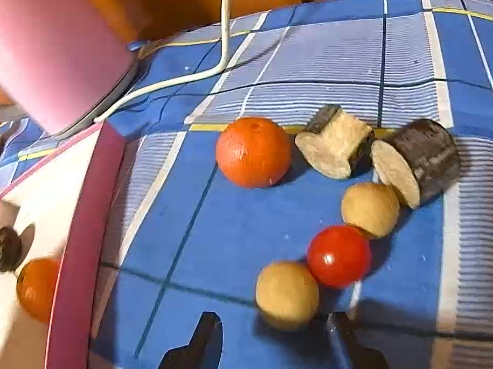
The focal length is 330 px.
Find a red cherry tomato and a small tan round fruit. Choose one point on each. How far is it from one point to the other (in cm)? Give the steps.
Red cherry tomato: pixel (338, 254), depth: about 12.6 cm
Small tan round fruit: pixel (287, 290), depth: about 12.4 cm
Difference across the image: about 2.4 cm
Depth difference = 12.6 - 12.4 = 0.2 cm
Total distance = sqrt(difference across the image^2 + depth difference^2) = sqrt(2.4^2 + 0.2^2) = 2.4 cm
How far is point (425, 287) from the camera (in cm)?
12.6
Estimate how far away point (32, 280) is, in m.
0.153
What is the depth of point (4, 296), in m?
0.217
